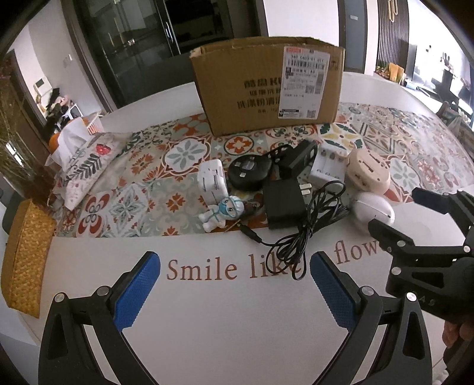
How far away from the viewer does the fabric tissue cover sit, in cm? 28.7
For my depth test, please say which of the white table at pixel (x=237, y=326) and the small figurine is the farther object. small figurine
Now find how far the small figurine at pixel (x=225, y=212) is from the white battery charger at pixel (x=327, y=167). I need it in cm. 15.4
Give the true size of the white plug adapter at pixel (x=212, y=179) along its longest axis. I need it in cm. 5.3
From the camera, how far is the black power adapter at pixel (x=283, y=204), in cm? 18.5
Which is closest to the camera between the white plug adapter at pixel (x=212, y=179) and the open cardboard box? white plug adapter
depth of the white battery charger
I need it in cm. 22.7
